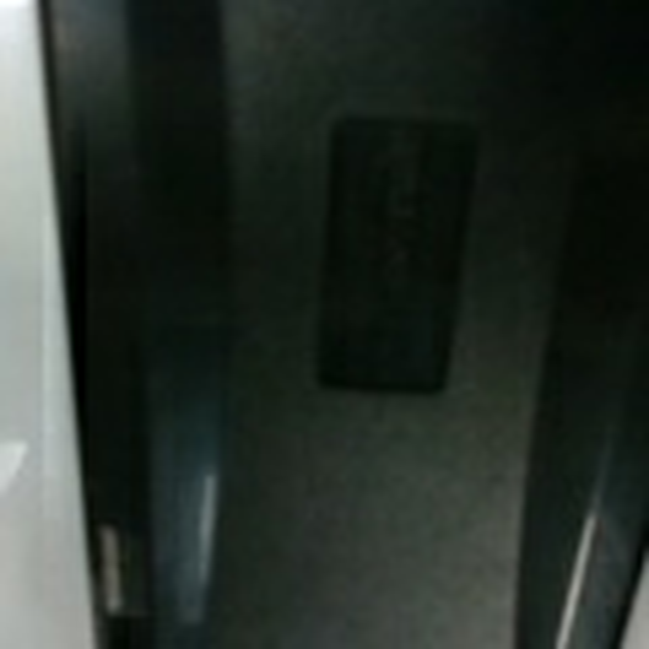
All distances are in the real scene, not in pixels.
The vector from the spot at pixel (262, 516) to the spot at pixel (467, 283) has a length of 2.7 cm.
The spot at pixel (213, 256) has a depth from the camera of 6.1 cm.
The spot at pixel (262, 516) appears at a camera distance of 7.0 cm.
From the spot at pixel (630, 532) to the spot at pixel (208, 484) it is 3.6 cm.
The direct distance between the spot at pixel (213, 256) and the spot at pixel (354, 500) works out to 2.4 cm.
